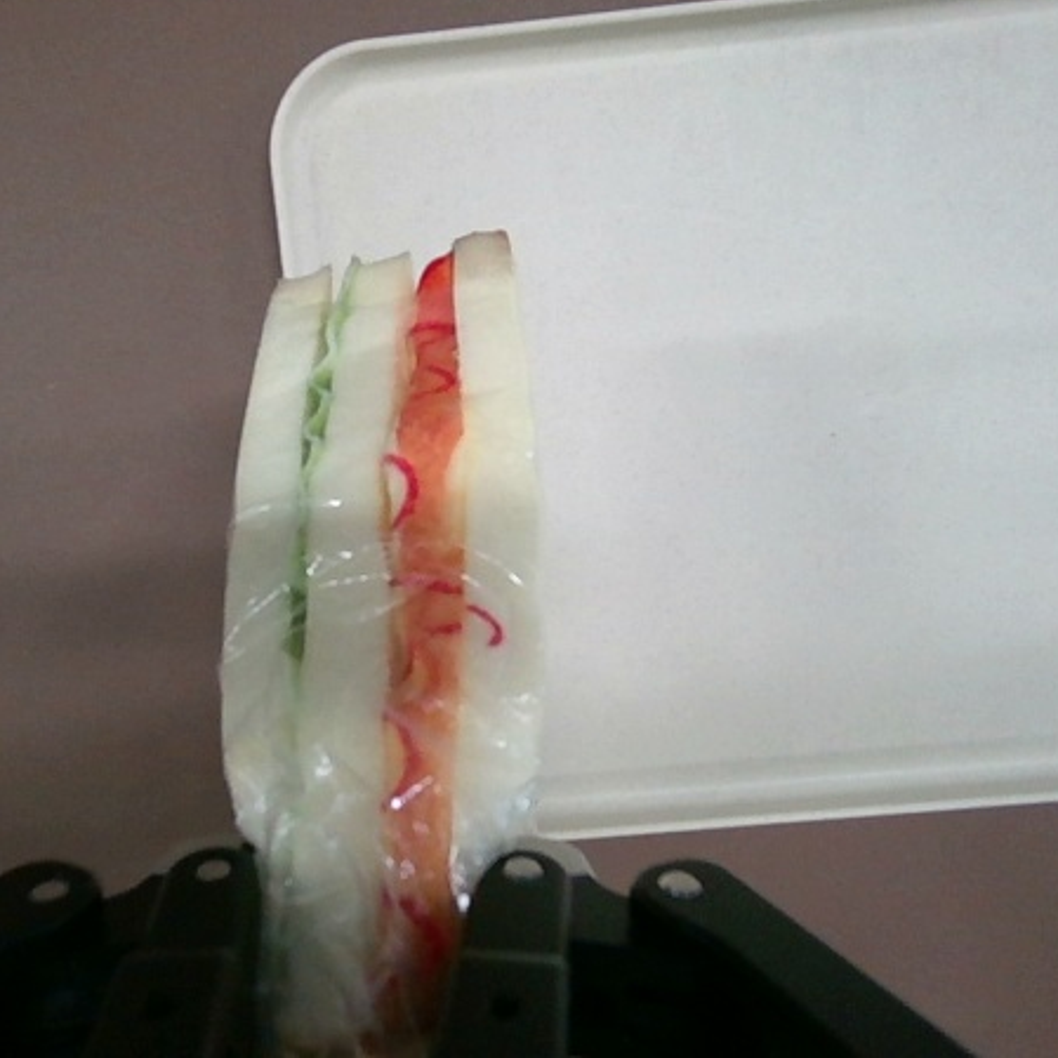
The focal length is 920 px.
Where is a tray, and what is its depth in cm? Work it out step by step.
Location: (828, 399)
Opposite edges: (732, 0), (795, 820)
Size in the image = √((795 − 732)² + (820 − 0)²) = 822 px
True size ≈ 27.4 cm
Depth = focal length × true size ÷ size in the image = 920 × 27.4 ÷ 822 = 30.7 cm
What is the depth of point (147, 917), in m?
0.11
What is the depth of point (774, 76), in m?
0.29
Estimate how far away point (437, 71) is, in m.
0.29
